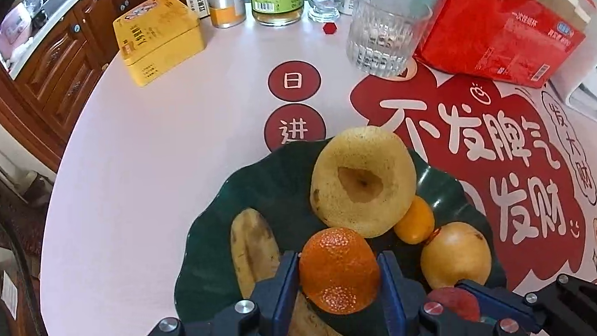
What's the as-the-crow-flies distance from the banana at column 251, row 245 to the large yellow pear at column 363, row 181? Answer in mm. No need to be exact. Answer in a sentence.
I'd say 78 millimetres.
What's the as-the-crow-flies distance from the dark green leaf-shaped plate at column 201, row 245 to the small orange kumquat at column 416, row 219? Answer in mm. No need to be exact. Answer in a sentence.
I'd say 148 millimetres.
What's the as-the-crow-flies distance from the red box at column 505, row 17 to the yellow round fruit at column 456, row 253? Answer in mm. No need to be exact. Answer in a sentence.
I'd say 263 millimetres.
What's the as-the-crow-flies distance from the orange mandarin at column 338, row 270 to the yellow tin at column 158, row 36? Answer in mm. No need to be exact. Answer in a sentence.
I'd say 309 millimetres.
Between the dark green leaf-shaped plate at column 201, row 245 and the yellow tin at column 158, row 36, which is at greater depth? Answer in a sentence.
That's the yellow tin.
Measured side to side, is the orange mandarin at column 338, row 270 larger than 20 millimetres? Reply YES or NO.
YES
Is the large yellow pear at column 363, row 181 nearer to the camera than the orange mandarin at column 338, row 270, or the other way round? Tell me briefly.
The orange mandarin, it seems.
